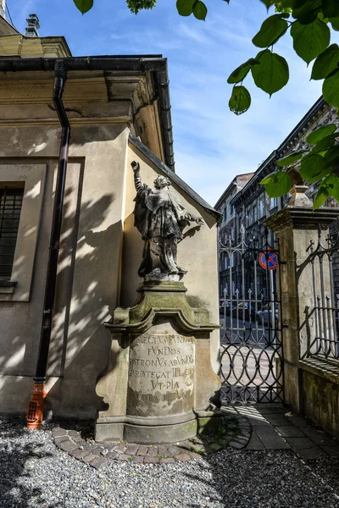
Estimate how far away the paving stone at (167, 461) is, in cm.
305.9
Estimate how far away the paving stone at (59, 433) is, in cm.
369.9
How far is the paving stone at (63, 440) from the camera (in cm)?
351.1
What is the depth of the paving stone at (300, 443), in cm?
350.4
